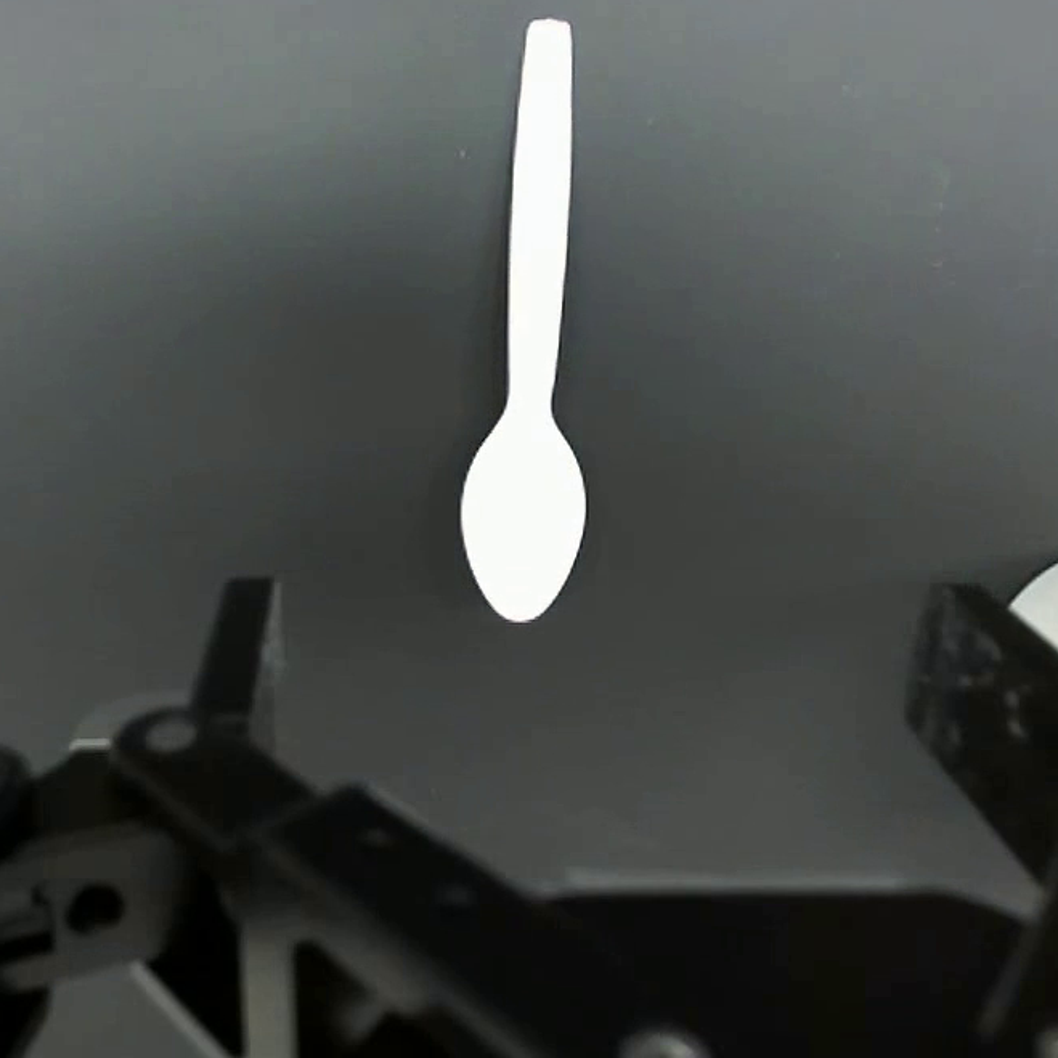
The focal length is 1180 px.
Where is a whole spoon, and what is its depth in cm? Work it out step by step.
Location: (540, 288)
Endpoints: (522, 56), (522, 622)
Size in pixels = 622 − 56 = 566 px
Actual size ≈ 14.4 cm
Depth = focal length × actual size / size in pixels = 1180 × 14.4 / 566 = 30.0 cm
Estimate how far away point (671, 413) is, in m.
0.306
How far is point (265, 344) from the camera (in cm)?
29.8
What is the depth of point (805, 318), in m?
0.300
